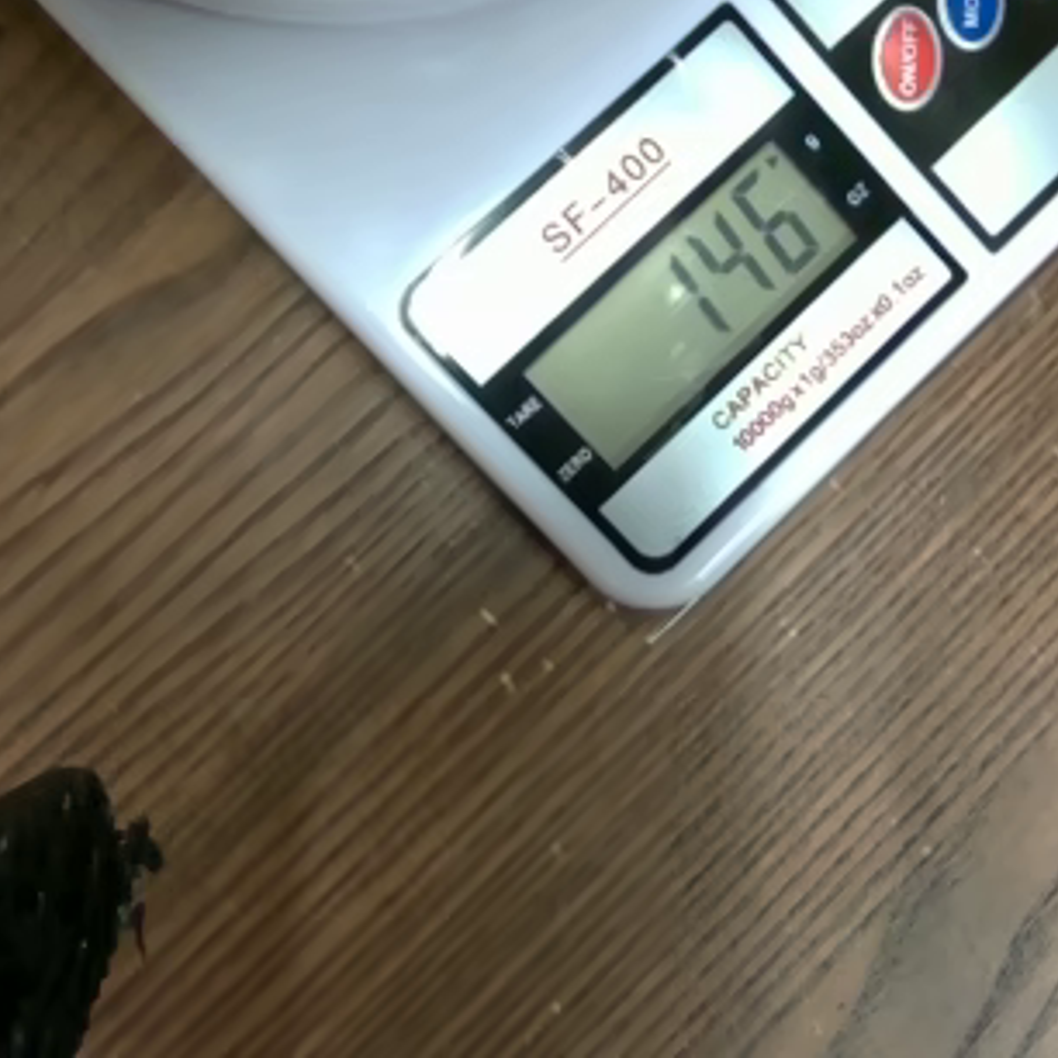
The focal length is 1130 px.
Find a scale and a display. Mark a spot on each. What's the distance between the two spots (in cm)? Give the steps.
Scale: at (665, 122), depth ~ 16.6 cm
Display: at (758, 243), depth ~ 16.8 cm
Difference in the image plane ~ 2.2 cm
Depth difference = 16.8 - 16.6 = 0.2 cm
Straight-line distance = sqrt(difference in the image plane**2 + depth difference**2) = sqrt(2.2**2 + 0.2**2) = 2.2 cm
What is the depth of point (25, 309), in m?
0.176
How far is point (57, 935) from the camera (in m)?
0.087
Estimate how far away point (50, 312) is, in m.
0.176
